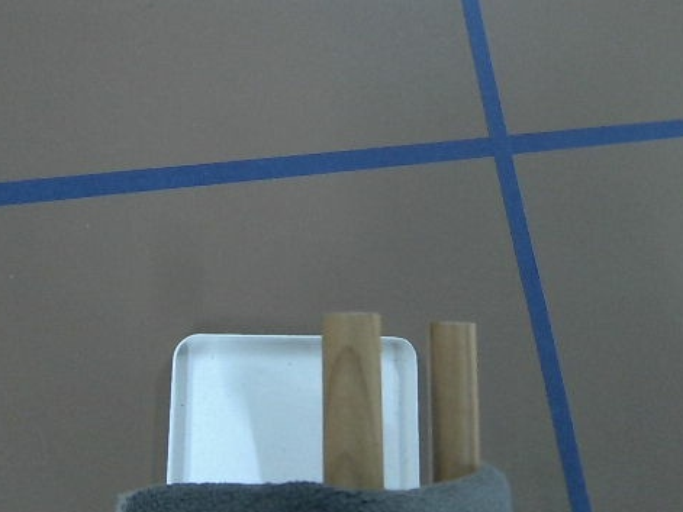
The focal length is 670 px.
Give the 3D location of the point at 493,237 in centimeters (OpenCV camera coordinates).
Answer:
(7.4, -0.9, 33.3)

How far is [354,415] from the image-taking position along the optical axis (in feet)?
0.540

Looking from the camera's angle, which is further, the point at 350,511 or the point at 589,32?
the point at 589,32

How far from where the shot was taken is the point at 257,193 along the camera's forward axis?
302 mm

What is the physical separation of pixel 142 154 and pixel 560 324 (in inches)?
8.41

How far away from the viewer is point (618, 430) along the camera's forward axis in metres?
0.336

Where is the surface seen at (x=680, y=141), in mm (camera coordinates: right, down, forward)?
(186, -63, 377)

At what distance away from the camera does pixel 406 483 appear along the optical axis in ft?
0.980

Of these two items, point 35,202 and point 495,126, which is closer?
point 35,202

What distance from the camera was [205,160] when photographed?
297 mm

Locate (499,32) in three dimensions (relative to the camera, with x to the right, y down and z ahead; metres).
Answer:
(0.083, -0.117, 0.354)

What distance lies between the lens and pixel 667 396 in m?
0.348

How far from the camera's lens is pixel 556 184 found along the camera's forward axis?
34.9 centimetres

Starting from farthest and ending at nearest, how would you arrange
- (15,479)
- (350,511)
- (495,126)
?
(495,126) → (15,479) → (350,511)

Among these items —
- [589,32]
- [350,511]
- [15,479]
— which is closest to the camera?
[350,511]

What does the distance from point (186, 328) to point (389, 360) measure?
91 millimetres

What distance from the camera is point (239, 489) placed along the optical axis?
0.520 ft

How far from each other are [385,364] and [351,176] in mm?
88

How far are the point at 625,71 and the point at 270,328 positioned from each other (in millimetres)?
243

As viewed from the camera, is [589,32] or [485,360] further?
[589,32]

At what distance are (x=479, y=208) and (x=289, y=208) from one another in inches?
3.75

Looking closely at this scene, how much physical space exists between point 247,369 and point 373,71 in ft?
0.508

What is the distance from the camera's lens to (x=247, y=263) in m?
0.296
